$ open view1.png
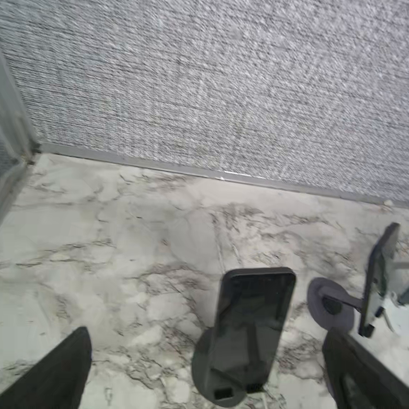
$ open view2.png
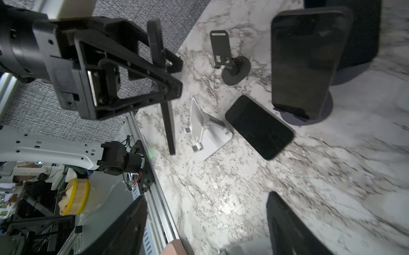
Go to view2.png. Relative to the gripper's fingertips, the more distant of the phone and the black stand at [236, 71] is the black stand.
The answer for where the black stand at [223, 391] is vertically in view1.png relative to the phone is down.
